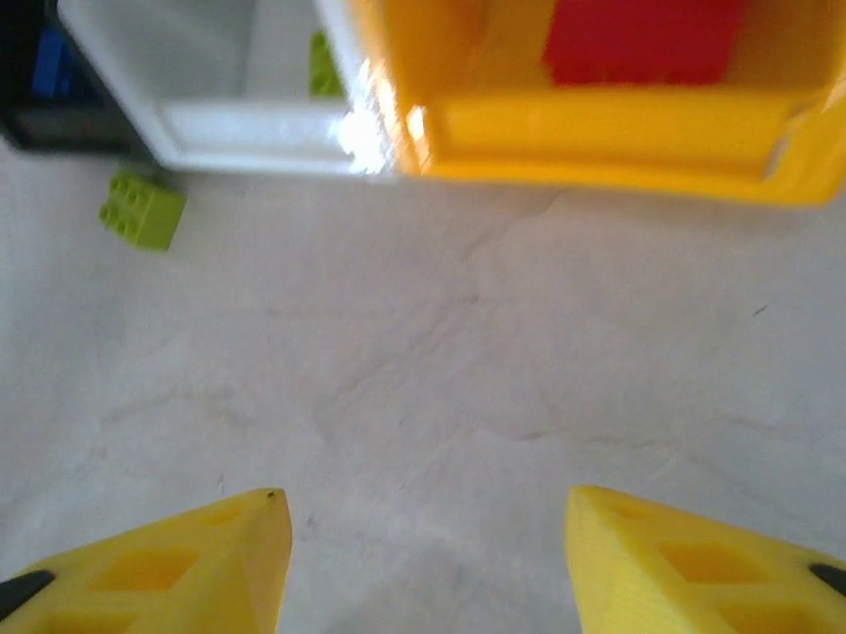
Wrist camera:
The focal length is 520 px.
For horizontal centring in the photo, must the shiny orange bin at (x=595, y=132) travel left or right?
left

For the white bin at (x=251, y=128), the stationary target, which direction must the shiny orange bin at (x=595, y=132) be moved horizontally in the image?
left

